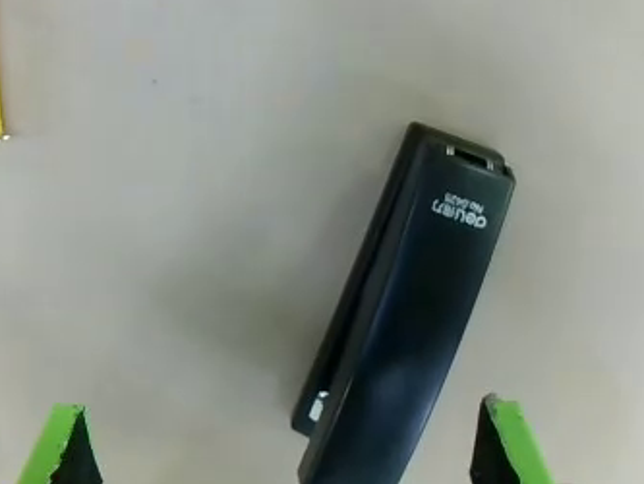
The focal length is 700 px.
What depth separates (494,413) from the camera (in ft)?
0.435

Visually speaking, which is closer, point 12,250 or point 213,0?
point 213,0

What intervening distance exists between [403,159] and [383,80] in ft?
0.084

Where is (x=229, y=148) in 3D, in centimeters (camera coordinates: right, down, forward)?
(-3.0, -3.0, 22.3)

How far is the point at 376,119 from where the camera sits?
0.721ft

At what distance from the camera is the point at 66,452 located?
119 mm

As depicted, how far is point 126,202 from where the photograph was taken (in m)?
0.230

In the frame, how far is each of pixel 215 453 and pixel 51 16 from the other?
172 mm

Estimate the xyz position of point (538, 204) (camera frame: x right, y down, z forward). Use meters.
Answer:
(0.073, -0.012, 0.229)

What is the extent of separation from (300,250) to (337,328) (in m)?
0.029

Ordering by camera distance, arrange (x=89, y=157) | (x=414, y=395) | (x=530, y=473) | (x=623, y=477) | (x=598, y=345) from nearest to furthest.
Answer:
(x=530, y=473) → (x=414, y=395) → (x=89, y=157) → (x=598, y=345) → (x=623, y=477)

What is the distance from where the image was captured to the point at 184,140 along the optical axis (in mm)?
222

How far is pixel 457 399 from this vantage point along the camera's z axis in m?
0.256

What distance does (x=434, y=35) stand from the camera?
0.211 metres

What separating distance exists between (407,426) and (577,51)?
0.129m

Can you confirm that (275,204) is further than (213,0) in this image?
Yes

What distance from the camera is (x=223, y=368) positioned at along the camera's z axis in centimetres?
25.2
